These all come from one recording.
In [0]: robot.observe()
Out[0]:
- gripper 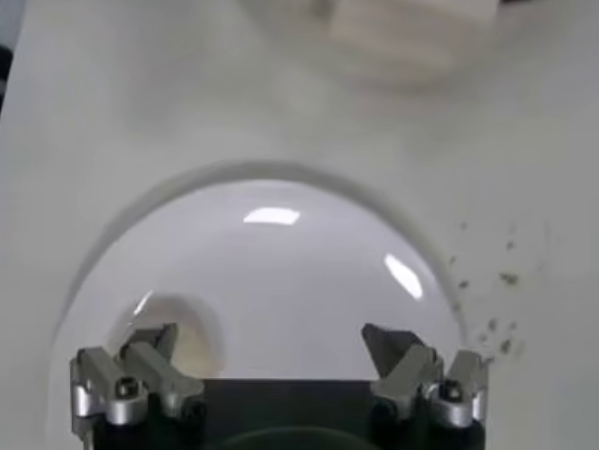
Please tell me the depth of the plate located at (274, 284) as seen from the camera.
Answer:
Maybe 39.9 cm.
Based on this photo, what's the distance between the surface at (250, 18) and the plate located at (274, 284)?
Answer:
The distance is about 23.8 cm.
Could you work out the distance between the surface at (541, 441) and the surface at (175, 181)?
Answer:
~36.9 cm
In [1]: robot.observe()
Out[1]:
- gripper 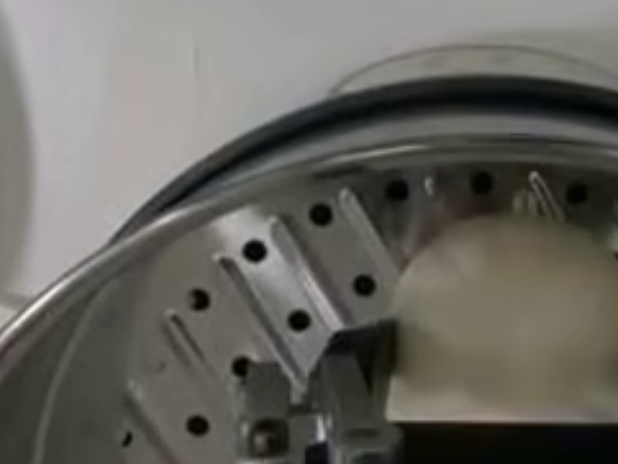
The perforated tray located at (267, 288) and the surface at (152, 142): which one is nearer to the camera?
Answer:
Should be the perforated tray located at (267, 288).
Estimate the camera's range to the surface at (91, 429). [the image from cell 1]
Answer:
The camera is 28.8 cm from the surface at (91, 429).
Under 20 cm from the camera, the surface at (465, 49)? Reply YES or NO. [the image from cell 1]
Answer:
NO.
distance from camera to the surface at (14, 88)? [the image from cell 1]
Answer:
The camera is 40.8 cm from the surface at (14, 88).
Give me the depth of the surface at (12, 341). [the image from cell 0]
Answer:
The camera is 36.2 cm from the surface at (12, 341).
